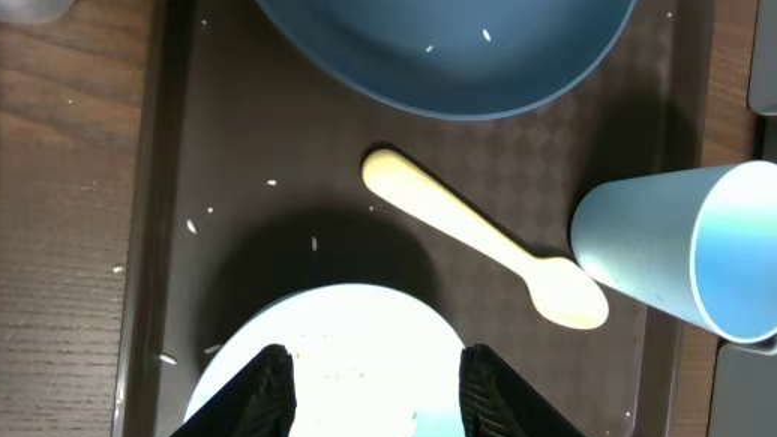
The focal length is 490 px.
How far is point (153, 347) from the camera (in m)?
0.207
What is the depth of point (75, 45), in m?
0.196
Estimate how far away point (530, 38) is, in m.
0.246
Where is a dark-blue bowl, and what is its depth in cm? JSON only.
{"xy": [461, 18], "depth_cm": 24.5}
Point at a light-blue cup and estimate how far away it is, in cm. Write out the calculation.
Position in the image: (693, 239)
Edge pixels: (684, 172), (706, 328)
Apparent size = √((706 - 684)² + (328 - 172)²) = 158 px
Real size ≈ 6.8 cm
Distance = focal length × real size / apparent size = 490 × 6.8 / 158 = 21.1 cm
